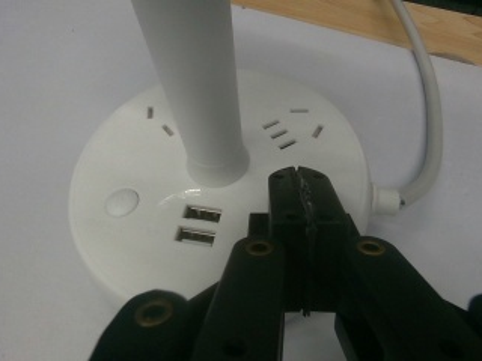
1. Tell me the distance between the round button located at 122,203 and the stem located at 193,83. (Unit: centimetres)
5.8 centimetres
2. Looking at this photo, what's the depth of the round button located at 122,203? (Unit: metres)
0.119 metres
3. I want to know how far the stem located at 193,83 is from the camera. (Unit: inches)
3.4 inches
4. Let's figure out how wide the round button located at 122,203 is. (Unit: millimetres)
12 millimetres
